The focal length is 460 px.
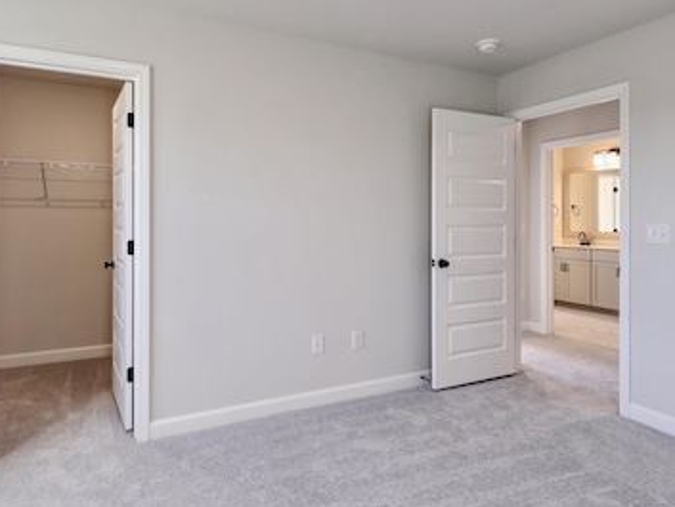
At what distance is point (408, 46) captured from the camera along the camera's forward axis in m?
3.16

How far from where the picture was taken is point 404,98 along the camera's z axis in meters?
3.41

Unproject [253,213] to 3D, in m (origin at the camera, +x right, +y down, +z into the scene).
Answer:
(-0.55, -0.27, 2.89)

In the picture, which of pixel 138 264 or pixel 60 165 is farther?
pixel 60 165

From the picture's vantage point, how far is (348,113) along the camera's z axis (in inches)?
125

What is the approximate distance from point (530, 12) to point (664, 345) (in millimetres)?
2136

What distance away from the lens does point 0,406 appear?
119 inches

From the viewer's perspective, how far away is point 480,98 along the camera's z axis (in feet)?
12.5

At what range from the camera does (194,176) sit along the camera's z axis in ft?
8.80

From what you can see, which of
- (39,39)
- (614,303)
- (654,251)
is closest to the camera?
(39,39)

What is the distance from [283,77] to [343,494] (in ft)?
7.85

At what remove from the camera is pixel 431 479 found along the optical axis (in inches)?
91.7

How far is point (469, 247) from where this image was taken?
3.61 meters

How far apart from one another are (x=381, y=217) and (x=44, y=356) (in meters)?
3.18

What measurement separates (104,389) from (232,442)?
1.39 meters

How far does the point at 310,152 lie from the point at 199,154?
75cm

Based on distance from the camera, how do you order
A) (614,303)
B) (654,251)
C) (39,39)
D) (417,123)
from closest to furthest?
1. (39,39)
2. (654,251)
3. (417,123)
4. (614,303)

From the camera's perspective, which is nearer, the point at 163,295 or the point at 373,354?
the point at 163,295

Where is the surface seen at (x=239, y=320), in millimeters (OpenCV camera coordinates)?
(-626, 409, 2900)

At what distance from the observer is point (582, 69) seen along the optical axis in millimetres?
3240

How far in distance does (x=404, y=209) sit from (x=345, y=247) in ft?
1.91

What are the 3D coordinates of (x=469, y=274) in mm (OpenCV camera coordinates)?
(996, 143, 3619)
